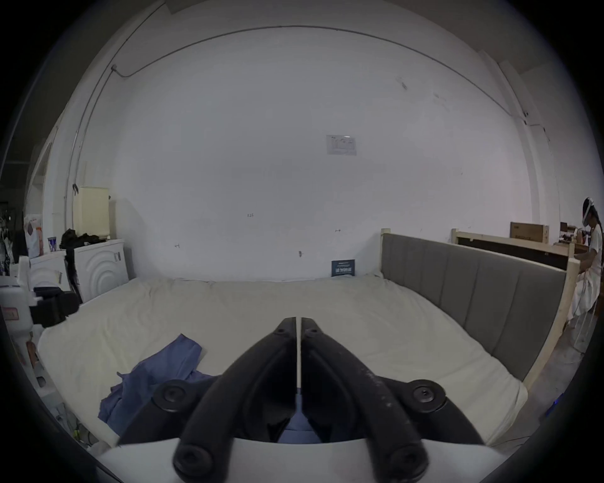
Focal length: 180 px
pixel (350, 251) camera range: 4.2 feet
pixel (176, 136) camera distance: 3.6 feet
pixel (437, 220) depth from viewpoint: 4.2 feet
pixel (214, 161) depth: 3.8 feet
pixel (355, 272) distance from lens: 4.2 feet
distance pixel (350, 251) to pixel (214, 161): 4.0 feet
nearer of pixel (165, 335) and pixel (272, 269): pixel (165, 335)
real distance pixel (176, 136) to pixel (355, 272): 6.1 feet
